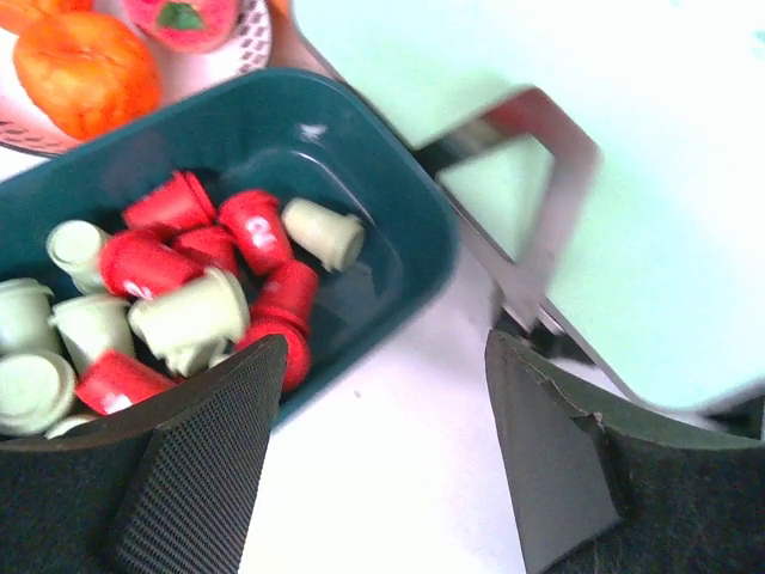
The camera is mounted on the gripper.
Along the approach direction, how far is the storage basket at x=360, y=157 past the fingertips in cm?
16
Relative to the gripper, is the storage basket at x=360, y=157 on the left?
yes
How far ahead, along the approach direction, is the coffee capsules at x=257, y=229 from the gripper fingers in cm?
11
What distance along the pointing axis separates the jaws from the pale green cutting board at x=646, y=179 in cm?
10
